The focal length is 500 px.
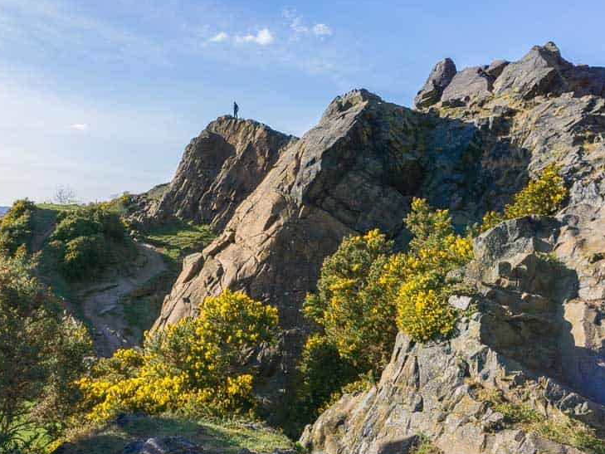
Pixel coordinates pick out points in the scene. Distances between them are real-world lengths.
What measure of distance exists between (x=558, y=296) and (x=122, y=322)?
2108cm

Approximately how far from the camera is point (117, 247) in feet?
102

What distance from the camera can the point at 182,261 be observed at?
31042 millimetres

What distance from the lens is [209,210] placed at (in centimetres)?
3561

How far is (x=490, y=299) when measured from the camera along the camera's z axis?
966 centimetres

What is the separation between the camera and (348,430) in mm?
9878

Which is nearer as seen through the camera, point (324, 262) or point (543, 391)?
point (543, 391)

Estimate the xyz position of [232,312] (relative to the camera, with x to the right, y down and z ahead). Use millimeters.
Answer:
(-1906, 2314, 13569)

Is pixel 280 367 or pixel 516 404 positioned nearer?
pixel 516 404

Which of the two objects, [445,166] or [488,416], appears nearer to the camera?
[488,416]

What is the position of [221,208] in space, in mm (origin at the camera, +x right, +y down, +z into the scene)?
(-5705, -1290, 35038)

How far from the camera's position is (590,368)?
8891 millimetres

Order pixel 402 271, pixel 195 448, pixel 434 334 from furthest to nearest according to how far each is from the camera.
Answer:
1. pixel 402 271
2. pixel 434 334
3. pixel 195 448

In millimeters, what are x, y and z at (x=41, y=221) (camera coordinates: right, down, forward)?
(-18030, -390, 33189)

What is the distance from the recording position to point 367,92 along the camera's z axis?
24.8 m

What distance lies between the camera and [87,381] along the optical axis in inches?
469

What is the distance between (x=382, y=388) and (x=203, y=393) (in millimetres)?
4301

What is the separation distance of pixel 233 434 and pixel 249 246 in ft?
35.9

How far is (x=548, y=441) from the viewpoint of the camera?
727cm

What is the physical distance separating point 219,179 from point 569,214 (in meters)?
26.5

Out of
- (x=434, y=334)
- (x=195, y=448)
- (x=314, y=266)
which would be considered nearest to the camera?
(x=195, y=448)

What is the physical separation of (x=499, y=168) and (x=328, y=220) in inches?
288

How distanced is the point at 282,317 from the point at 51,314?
10.2 metres
